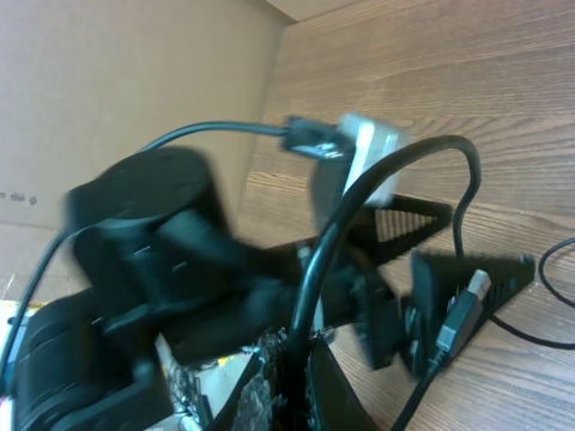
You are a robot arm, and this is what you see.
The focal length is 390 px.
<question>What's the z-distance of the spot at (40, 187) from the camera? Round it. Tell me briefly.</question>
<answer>Close to 75 cm.</answer>
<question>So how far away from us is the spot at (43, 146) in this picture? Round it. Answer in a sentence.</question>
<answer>It's roughly 74 cm from the lens.</answer>
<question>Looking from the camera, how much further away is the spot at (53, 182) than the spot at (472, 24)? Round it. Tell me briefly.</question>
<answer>Around 19 cm deeper.</answer>
